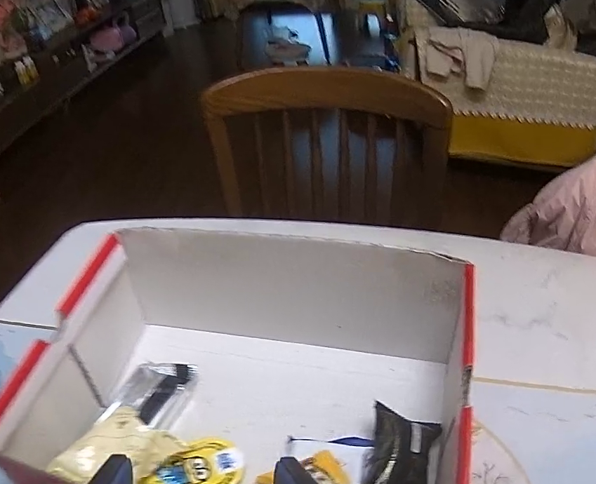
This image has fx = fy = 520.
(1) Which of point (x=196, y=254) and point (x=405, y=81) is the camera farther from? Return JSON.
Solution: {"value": "point (x=405, y=81)"}
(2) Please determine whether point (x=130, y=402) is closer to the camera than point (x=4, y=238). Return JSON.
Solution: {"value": true}
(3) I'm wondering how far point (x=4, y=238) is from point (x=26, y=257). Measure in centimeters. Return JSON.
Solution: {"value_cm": 23.6}
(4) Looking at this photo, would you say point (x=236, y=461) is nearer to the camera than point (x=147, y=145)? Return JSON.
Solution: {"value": true}
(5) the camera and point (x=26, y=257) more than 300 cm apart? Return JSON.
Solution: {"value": false}
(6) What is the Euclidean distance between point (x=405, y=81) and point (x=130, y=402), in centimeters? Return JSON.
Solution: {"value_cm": 71.2}
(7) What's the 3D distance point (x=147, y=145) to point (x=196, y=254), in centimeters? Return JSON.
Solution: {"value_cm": 227.4}
